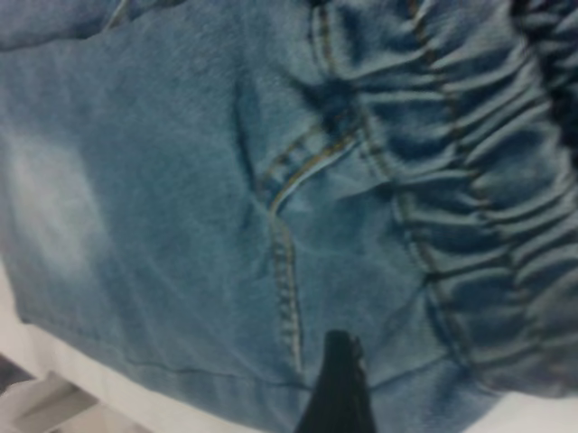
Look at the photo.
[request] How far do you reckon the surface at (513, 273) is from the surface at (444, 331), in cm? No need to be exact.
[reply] Close to 3 cm.
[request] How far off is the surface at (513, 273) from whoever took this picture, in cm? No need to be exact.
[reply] About 11 cm.
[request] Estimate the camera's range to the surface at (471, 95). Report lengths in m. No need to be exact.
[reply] The surface at (471, 95) sits about 0.11 m away.
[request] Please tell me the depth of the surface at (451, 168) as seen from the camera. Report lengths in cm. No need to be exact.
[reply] That's 12 cm.
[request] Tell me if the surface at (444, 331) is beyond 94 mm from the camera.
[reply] yes
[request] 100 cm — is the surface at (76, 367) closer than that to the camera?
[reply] yes
